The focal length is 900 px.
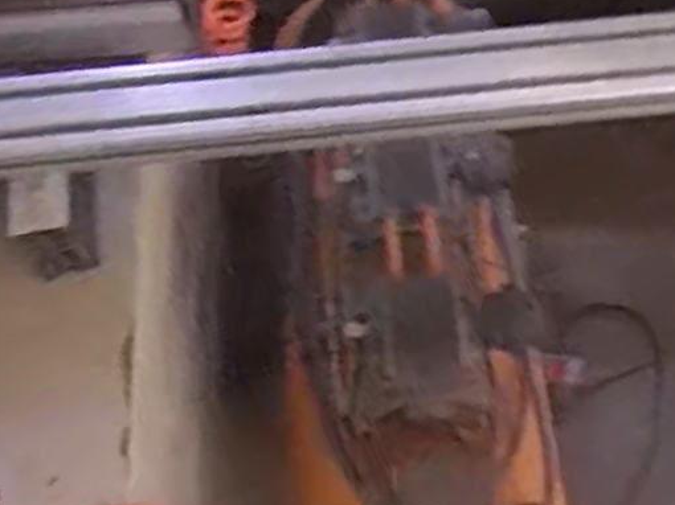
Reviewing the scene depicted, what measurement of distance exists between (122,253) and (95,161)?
101mm

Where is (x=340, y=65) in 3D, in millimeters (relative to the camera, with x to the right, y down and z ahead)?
(3, -158, 746)

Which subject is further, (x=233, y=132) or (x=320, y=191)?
(x=320, y=191)

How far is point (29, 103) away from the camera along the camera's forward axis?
0.750 meters

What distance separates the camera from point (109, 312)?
32.27 inches

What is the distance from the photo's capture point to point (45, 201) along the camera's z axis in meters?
0.738

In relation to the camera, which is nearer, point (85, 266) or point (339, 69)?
point (339, 69)

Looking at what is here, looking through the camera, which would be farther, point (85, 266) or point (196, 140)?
point (85, 266)

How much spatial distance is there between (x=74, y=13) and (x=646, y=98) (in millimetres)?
518

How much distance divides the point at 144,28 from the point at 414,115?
27.6 centimetres

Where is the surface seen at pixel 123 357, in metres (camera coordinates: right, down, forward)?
(-0.189, 0.091, 0.810)

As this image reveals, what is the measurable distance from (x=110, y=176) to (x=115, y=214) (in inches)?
1.66

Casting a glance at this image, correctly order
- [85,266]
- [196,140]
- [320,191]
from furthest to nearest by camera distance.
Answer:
[320,191], [85,266], [196,140]

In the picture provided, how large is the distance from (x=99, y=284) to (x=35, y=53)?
226 millimetres

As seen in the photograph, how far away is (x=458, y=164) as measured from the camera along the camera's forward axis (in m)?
0.949

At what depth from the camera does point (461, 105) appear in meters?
0.741

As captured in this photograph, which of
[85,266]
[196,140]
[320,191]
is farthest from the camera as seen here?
[320,191]

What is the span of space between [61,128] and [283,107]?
183 mm

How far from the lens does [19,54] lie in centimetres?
83.6

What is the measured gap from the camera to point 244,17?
3.665ft

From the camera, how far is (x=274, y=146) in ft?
2.461

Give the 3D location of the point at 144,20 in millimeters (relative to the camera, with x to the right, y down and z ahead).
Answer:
(-182, -220, 838)

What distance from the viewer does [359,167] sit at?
3.162 feet
